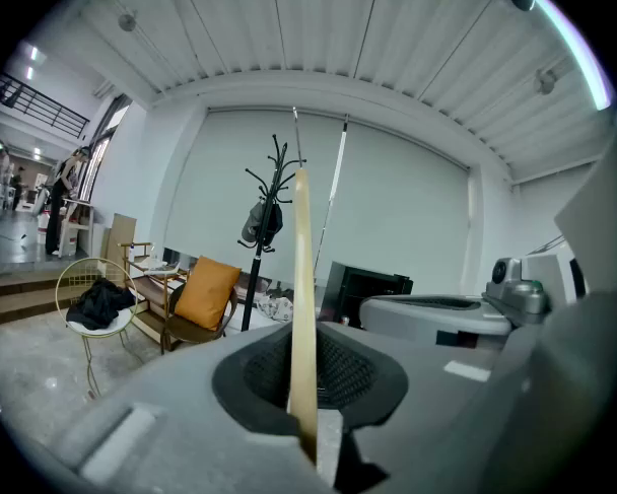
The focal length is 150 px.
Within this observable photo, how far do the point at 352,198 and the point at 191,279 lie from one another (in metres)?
1.55

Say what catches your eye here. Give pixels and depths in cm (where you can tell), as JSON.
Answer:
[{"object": "coat stand", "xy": [269, 214], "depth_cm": 90.3}, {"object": "hanger", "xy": [301, 295]}]

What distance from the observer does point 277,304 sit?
1.33 m

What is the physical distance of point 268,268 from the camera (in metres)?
1.34

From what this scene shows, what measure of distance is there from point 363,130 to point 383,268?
1484mm

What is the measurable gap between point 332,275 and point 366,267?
19.31 inches

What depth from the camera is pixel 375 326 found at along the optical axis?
0.10 metres

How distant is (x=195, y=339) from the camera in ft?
2.49

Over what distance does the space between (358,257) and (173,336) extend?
5.100 feet

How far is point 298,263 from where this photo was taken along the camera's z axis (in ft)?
0.37

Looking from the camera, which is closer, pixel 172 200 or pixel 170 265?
pixel 170 265

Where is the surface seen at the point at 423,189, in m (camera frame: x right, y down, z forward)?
(1.249, -0.629, 1.388)

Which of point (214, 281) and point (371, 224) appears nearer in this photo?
point (214, 281)

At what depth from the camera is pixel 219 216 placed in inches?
53.65

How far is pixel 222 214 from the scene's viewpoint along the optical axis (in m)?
1.36

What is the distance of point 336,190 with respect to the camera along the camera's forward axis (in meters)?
1.38

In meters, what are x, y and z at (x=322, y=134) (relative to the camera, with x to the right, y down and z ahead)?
(0.147, -1.175, 1.389)

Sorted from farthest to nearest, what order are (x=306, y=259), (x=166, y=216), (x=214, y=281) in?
(x=166, y=216)
(x=214, y=281)
(x=306, y=259)
